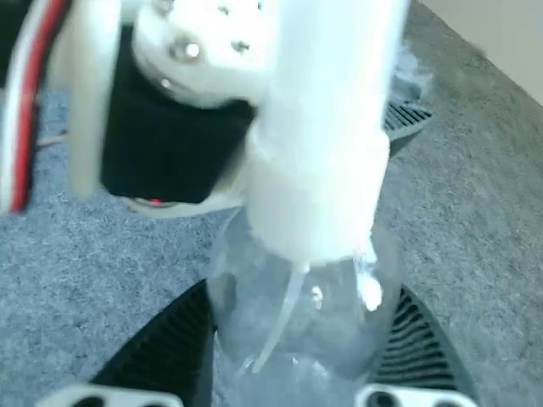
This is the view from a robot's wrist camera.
What's the 3D distance point column 303, row 148 to point column 36, row 213 (mm)? No need to be exact.
~192 mm

Checking: how far is point column 456, row 342 from my camera right now (mm)? No need to be exact.
~230 mm

Estimate how far from the lens point column 428, row 141 is. Answer in mm. No need to be exact.
~330 mm

point column 73, row 283 further from lens than point column 43, row 393
yep

